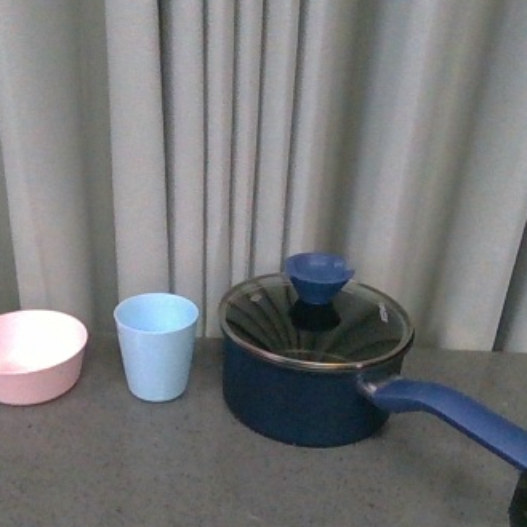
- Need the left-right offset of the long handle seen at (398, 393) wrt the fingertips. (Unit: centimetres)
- Right: 14.6 cm.
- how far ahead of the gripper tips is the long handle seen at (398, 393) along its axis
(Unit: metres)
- 0.317 m.
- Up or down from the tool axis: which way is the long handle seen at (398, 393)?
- Down.
